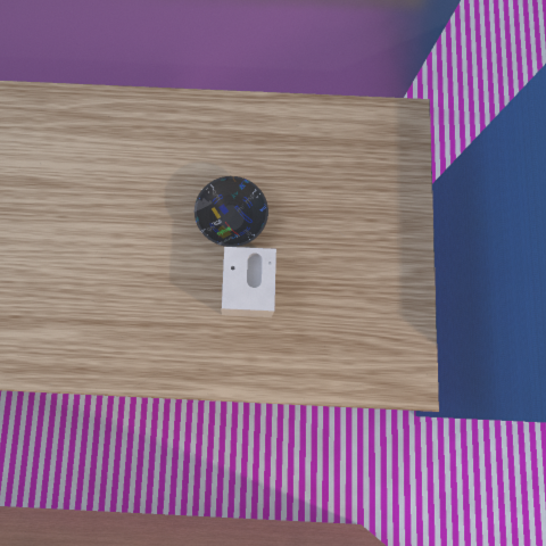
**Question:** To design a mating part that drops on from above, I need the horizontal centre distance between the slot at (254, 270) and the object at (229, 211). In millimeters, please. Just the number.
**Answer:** 123

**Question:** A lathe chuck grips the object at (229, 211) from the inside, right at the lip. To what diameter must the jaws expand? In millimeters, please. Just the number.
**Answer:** 126

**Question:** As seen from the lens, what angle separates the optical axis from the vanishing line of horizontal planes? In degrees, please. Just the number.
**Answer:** 77

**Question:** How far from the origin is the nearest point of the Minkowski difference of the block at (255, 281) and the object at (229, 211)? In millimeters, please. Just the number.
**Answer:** 8

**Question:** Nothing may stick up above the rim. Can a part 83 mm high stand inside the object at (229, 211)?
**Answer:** no

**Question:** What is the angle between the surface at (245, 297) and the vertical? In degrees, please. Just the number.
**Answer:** 90

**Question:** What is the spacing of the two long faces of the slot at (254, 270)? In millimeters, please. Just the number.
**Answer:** 26

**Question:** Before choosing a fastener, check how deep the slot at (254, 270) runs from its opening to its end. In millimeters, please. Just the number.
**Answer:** 21

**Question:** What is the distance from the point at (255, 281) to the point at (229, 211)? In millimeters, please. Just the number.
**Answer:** 160

